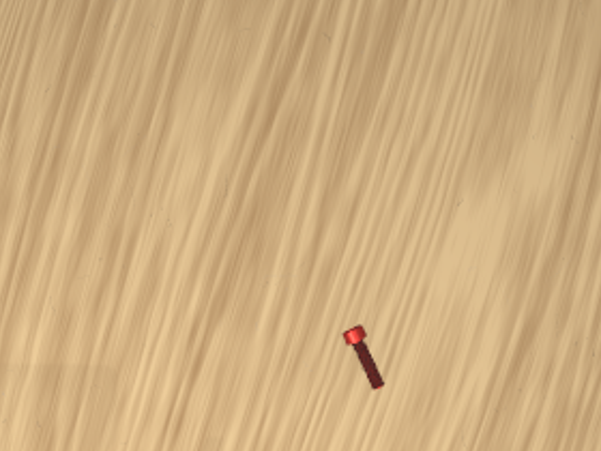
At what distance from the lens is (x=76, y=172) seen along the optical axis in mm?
455

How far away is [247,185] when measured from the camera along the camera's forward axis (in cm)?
44.5

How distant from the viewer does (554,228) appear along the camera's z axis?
427 mm

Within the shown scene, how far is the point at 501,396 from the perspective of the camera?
1.400ft

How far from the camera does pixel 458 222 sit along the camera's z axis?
1.419ft

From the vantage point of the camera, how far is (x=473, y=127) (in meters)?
0.433

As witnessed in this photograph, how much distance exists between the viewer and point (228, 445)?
1.447ft

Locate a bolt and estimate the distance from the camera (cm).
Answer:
(363, 355), 42.7 cm
